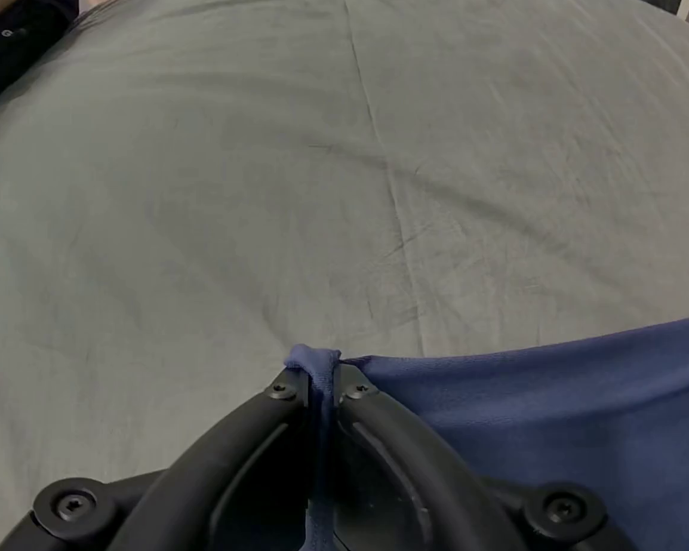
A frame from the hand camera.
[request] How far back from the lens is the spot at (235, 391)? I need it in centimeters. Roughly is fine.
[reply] ~15 centimeters
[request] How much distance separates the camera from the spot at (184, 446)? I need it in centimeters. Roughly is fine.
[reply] ~14 centimeters
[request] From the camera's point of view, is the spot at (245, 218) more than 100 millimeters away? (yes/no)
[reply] Yes
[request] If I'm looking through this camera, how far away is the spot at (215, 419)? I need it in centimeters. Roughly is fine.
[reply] ~14 centimeters
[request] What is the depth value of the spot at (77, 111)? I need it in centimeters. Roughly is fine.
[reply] ~26 centimeters
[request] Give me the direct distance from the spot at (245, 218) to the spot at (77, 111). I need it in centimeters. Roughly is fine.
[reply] ~27 centimeters
